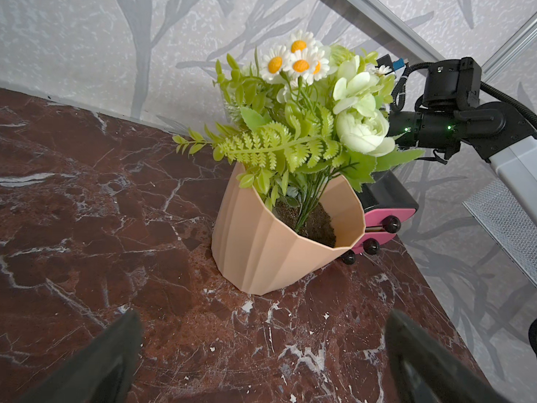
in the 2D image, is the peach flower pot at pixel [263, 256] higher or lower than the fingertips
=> higher
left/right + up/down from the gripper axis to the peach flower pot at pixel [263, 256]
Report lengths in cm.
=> right by 0.4 / down by 12.2
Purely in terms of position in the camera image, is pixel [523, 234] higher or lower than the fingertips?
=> higher
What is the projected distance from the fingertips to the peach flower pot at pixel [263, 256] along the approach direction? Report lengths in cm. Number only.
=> 17.0
